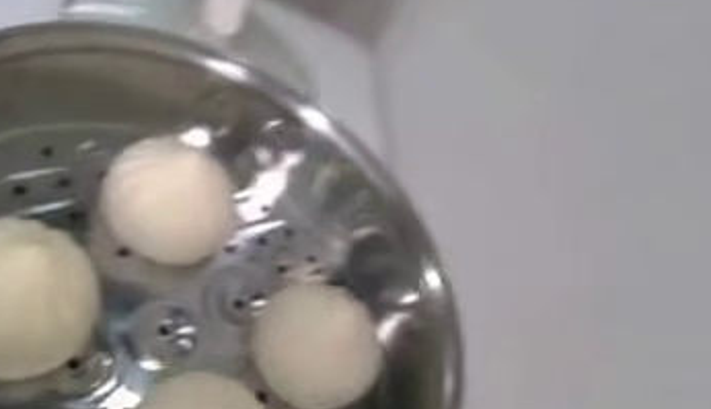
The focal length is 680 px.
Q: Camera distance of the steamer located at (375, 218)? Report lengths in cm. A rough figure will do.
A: around 42 cm
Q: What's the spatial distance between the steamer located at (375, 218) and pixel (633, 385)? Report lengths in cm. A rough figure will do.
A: around 22 cm
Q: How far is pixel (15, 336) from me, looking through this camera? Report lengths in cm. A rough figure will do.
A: around 28 cm
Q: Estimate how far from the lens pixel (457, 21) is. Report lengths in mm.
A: around 784 mm
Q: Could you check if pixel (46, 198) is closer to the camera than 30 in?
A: yes
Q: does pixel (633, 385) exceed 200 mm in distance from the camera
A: yes
